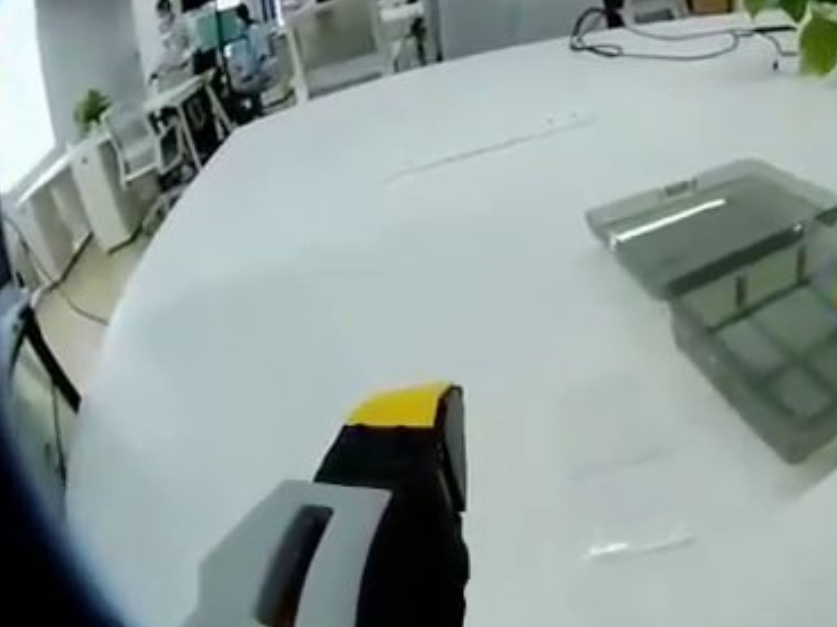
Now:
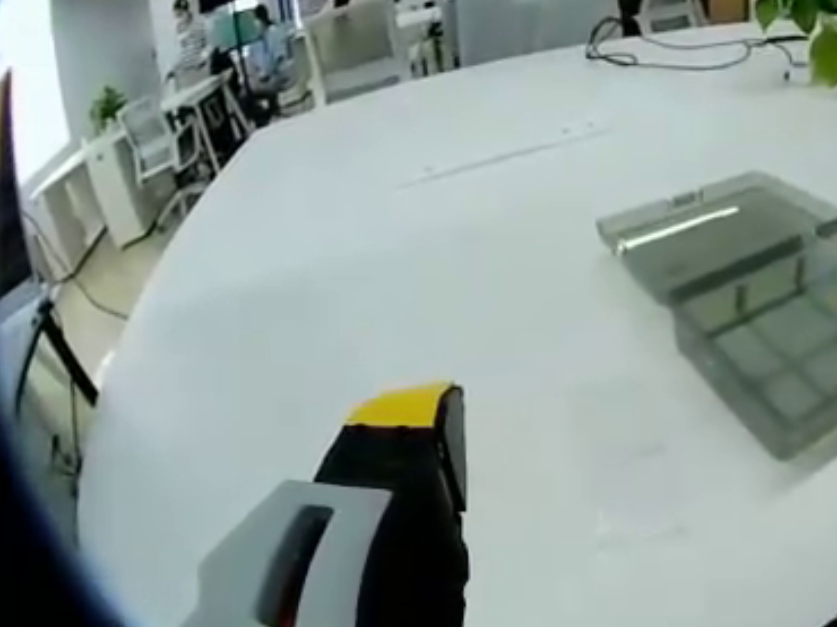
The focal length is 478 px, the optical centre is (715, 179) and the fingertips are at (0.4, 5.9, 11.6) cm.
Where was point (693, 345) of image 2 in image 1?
[693, 340]
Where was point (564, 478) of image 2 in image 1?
[559, 486]
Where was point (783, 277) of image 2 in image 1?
[784, 268]
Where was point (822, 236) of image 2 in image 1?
[823, 224]
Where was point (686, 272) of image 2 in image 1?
[683, 264]
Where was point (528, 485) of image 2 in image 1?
[521, 493]
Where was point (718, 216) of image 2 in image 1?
[712, 205]
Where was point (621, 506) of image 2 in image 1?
[619, 516]
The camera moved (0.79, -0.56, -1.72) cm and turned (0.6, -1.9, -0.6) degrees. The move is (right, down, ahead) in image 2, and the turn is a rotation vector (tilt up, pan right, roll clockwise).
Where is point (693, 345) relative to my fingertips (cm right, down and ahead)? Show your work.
Match in image 1: (693, 340)
Lens distortion: small
Without the rotation = (693, 340) rotated by (-0.6, 1.9, 0.6) degrees = (707, 345)
Parallax in x = 707 − 693 = 14 px
Pixels from centre = 707 − 715 = -8 px
Depth = (focal length × move right − pixels from centre × move ahead) / parallax = (478 × 0.79 − (-8) × (-1.72)) / 14 = (377.62 − 13.76) / 14 = 363.86 / 14 = 26.0 cm
Right of the camera ≈ -1.3 cm
Down from the camera ≈ 9.4 cm
From the fingertips = (right, down, depth) − fingertips = (-1.3, 9.4, 26.0) − (0.4, 5.9, 11.6) = (-1.7, 3.5, 14.4) cm
Between the fingers? no
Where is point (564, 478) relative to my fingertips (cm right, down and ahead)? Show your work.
Match in image 1: (559, 486)
Lens distortion: too large to triangulate
Depth ≈ 20.3 cm
Right of the camera ≈ -7.8 cm
Down from the camera ≈ 15.5 cm
From the fingertips = (right, down, depth) − fingertips = (-7.8, 15.5, 20.3) − (0.4, 5.9, 11.6) = (-8.2, 9.6, 8.7) cm
Between the fingers? no
